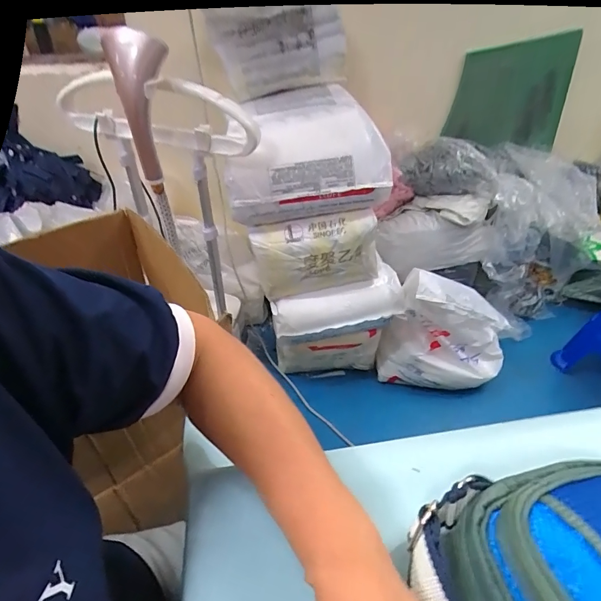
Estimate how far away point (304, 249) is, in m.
0.994
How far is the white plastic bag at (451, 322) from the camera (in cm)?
122.8
